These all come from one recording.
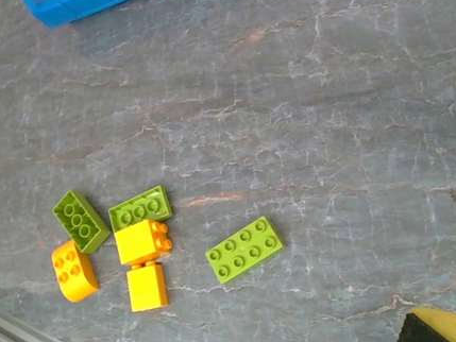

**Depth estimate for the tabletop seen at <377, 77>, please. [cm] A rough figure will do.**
38

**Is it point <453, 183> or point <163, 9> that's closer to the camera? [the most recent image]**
point <453, 183>

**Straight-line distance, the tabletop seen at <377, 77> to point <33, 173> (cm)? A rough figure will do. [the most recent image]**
39

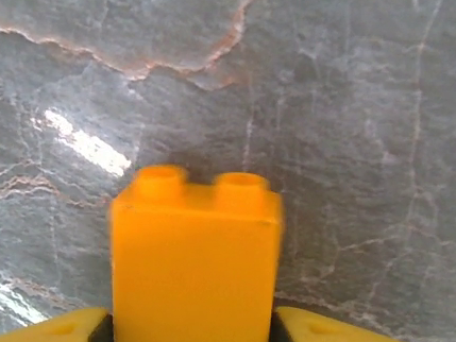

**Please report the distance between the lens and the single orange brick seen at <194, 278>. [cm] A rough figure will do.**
8

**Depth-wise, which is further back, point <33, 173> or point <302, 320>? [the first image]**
point <33, 173>

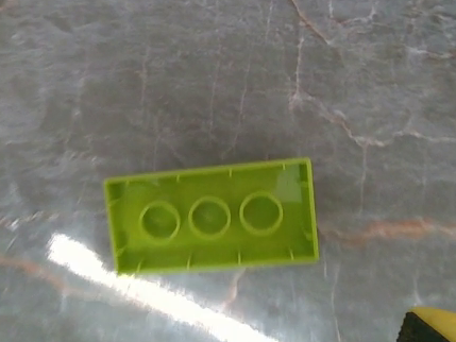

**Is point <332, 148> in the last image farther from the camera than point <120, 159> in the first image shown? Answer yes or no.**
no

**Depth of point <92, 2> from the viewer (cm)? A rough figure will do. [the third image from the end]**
47

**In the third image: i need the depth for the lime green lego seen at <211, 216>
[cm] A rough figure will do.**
13

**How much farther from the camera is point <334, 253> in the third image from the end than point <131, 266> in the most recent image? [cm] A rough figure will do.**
22

